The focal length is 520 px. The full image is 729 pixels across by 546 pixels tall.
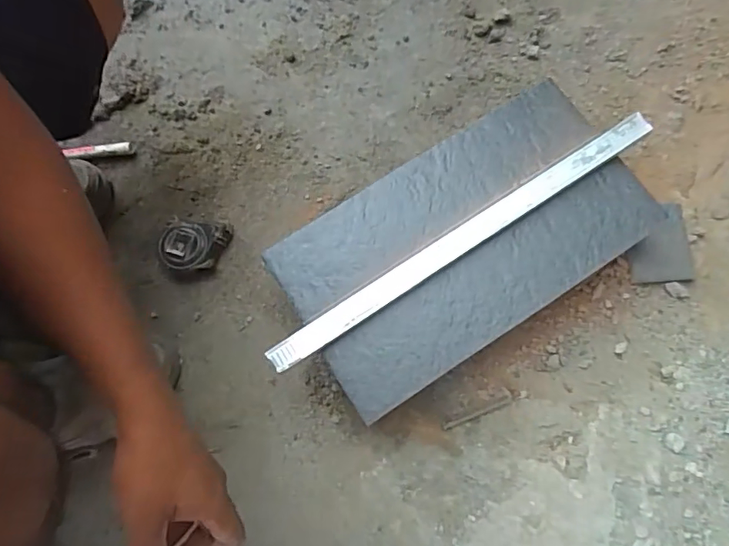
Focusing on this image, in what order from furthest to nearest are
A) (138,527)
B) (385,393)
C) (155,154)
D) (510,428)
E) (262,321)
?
(155,154) → (262,321) → (510,428) → (385,393) → (138,527)

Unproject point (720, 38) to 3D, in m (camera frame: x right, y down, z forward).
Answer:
(0.506, -0.335, 0.707)

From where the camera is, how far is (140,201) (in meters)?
0.706

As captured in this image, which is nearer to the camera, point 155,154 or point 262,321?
point 262,321

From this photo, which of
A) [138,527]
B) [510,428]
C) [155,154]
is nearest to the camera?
[138,527]

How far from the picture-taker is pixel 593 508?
0.534 meters

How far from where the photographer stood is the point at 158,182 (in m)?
0.712

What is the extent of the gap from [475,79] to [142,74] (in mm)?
473

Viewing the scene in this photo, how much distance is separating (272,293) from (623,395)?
0.432 m

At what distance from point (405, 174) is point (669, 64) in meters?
0.440

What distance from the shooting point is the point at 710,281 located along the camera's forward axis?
59.3 cm

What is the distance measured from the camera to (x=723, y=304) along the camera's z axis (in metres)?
0.585

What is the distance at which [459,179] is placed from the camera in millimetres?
578

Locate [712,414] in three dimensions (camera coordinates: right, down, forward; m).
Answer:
(0.383, 0.156, 0.547)

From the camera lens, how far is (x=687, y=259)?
60.1 centimetres

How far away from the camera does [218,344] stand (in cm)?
64.1

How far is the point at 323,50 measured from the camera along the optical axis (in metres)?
0.756

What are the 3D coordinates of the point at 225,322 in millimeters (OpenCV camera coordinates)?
(-171, 61, 648)

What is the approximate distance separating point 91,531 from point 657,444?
63.8 cm

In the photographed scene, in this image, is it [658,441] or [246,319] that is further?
[246,319]

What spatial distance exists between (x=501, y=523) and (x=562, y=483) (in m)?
0.079

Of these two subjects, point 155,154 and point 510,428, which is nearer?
point 510,428

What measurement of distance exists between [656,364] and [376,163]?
0.425 m
